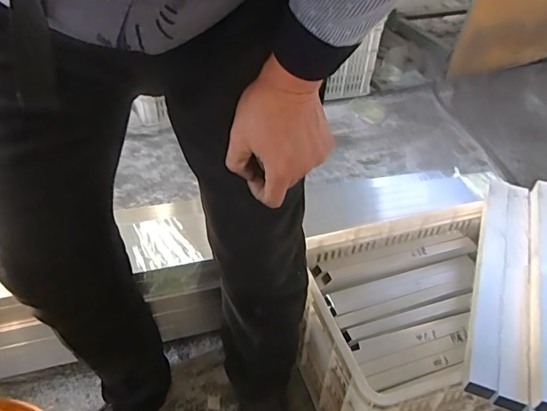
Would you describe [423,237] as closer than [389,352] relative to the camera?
No

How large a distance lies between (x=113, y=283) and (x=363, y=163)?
1021mm

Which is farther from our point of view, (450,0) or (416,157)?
(450,0)

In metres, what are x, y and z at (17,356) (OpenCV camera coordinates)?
(-0.575, 0.338, 0.980)

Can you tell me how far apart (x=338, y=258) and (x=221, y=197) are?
0.449 meters

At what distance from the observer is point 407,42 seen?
1.981 m

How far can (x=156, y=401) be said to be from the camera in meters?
0.771

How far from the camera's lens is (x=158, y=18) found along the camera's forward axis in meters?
0.356

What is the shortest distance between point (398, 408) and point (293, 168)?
43.2 cm

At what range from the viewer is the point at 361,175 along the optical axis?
143.9 cm

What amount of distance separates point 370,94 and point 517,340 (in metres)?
1.292

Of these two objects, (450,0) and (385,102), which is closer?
(385,102)

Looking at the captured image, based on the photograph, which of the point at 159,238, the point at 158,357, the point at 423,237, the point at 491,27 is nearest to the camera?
the point at 158,357

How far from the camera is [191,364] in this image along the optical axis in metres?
0.919

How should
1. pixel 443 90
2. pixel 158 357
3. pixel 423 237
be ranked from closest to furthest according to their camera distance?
pixel 158 357, pixel 423 237, pixel 443 90

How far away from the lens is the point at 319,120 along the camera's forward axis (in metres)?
0.467

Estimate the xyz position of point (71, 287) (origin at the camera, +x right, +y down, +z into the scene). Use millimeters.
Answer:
(-256, 104, 563)

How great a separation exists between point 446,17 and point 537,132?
94.9cm

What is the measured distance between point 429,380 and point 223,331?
13.58 inches

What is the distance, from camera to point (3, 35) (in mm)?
391

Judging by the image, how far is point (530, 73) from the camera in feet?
6.491

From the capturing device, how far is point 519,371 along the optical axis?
2.038 ft

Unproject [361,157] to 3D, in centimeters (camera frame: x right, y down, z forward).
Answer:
(28.1, -14.9, 149.0)
